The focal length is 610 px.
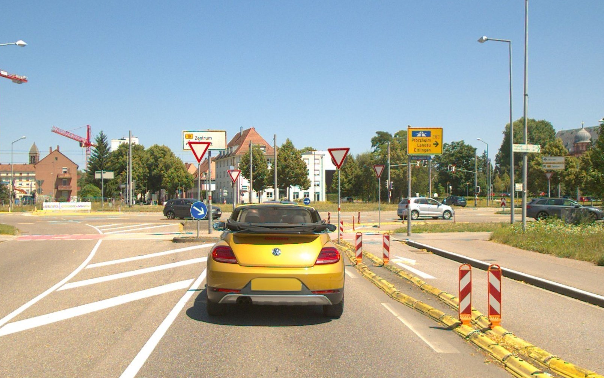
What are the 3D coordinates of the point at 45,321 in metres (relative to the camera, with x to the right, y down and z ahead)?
(-3.29, 1.61, 7.65)

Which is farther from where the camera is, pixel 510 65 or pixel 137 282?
pixel 510 65

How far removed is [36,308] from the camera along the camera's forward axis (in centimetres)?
860

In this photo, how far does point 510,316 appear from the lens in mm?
8210

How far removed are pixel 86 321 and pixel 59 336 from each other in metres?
0.77

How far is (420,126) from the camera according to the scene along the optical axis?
25925 millimetres

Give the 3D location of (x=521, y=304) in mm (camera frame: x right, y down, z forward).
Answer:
(3292, 1651, 9177)

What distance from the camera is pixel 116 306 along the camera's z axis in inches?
339

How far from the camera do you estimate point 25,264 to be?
1521 centimetres

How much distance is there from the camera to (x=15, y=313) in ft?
27.2

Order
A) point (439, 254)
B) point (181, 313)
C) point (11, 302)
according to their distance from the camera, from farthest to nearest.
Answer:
point (439, 254)
point (11, 302)
point (181, 313)

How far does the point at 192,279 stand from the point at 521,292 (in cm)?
592

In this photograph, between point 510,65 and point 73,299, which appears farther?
point 510,65

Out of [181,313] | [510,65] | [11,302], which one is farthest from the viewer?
[510,65]

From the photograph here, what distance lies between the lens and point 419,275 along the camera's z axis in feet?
41.2

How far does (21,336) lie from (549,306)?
7253 millimetres

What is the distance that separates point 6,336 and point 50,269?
23.7 ft

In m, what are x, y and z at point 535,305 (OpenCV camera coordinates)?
(3.48, 1.65, 9.13)

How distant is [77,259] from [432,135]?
15.6 meters

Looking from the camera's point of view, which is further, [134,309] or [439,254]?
[439,254]

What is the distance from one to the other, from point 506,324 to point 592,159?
19911mm

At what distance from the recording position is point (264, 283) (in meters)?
7.16

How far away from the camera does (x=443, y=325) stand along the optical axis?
7.50 m
